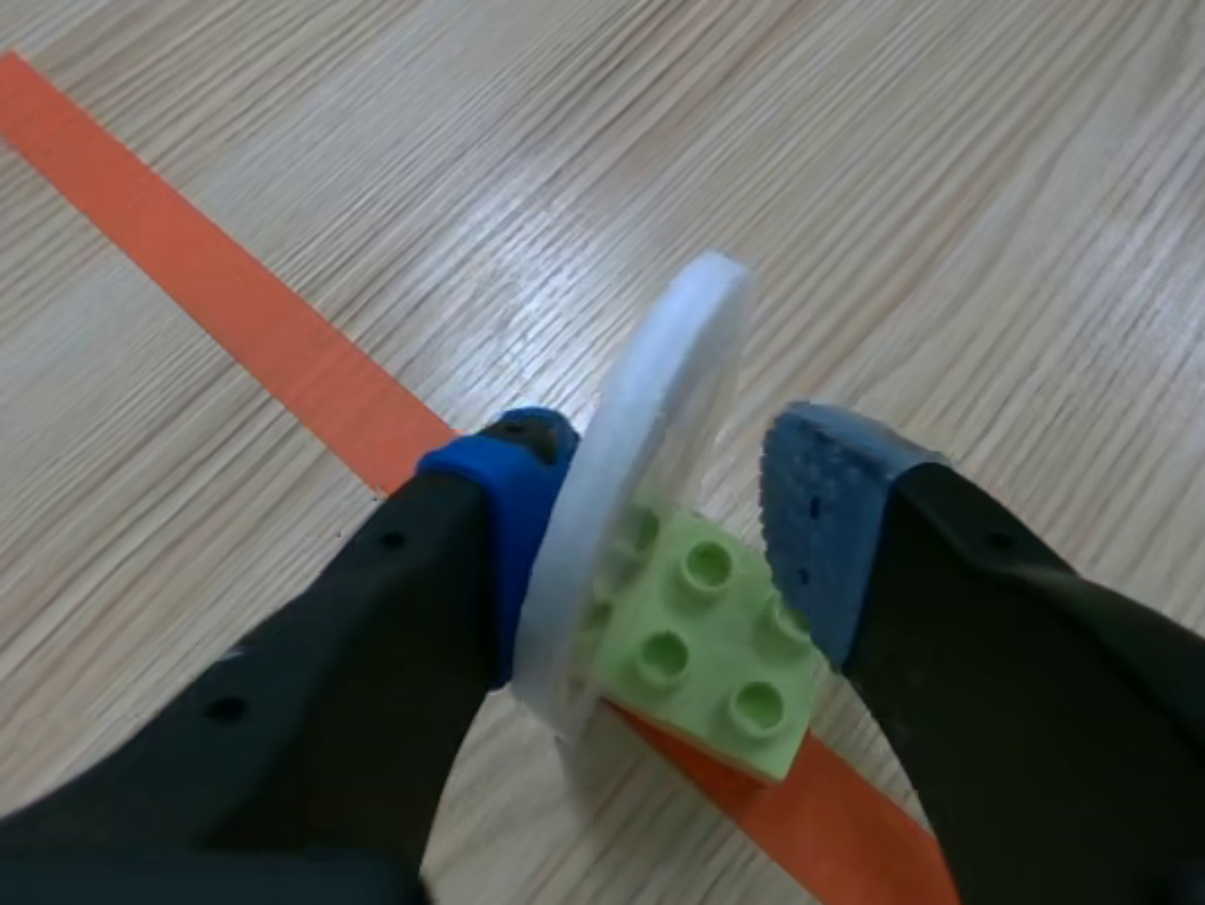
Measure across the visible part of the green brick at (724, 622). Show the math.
Physical span ≈ 3.0 cm
Edge pixels: (667, 727), (762, 555)
Span in the image = sqrt((762 - 667)^2 + (727 - 555)^2) = 196 px
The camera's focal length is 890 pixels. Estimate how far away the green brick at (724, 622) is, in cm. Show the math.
Distance from the camera = focal length * physical span / span in the image = 890 * 3.0 / 196 = 13.6 cm
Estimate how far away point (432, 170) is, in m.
0.216
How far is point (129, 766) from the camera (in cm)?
6.3
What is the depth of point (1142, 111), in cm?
20.2
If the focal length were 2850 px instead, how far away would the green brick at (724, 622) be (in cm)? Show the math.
Distance from the camera = focal length * physical span / span in the image = 2850 * 3.0 / 196 = 43.6 cm
